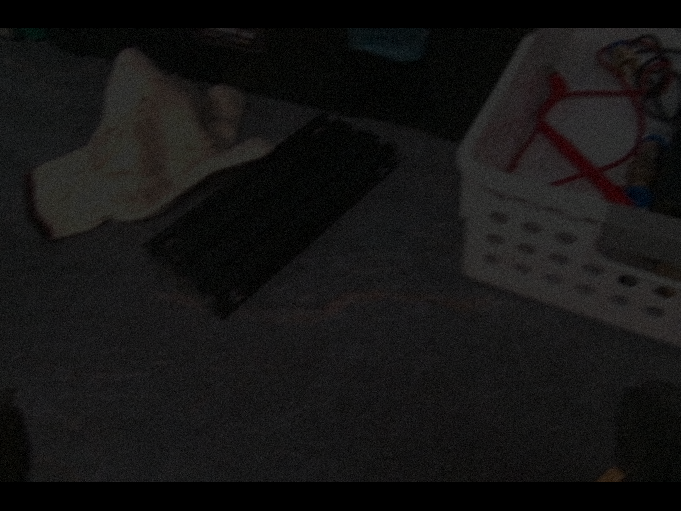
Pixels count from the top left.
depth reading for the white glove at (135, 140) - 37.2 centimetres
